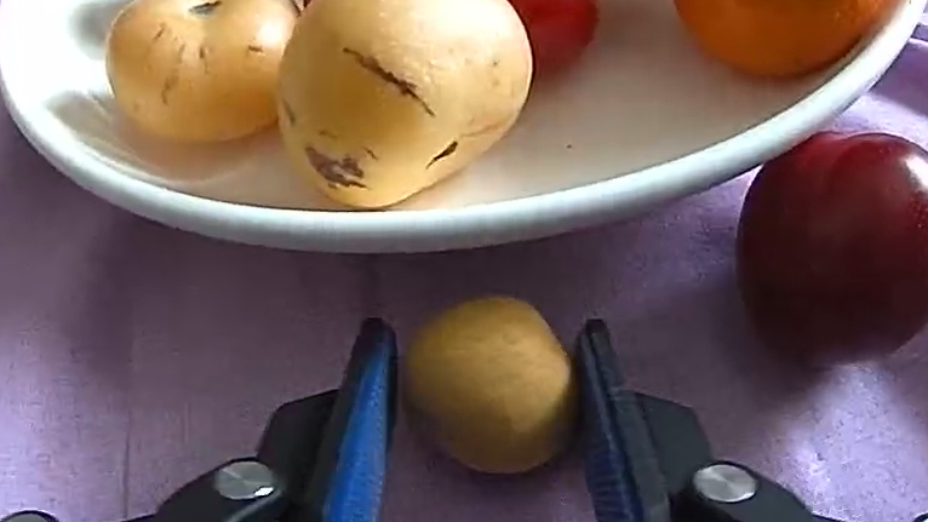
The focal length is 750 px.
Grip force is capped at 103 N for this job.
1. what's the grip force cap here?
The grip force cap is 103 N.
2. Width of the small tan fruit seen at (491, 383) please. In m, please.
0.024 metres
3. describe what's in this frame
A gripper's two jaws are on either side of a small tan round object on a cloth, with a dish of fruit behind and a dark red fruit to the right.
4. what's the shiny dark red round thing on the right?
a dark red fruit, likely a plum
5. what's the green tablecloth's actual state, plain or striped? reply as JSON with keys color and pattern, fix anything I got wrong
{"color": "purple, not green", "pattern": "plain"}
